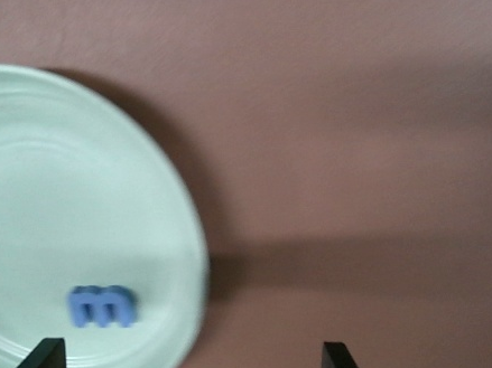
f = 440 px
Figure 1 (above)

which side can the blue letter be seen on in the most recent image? Left
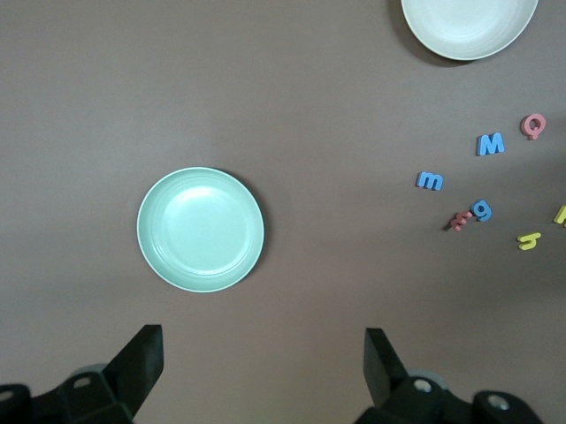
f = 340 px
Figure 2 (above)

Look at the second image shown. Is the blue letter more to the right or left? Right
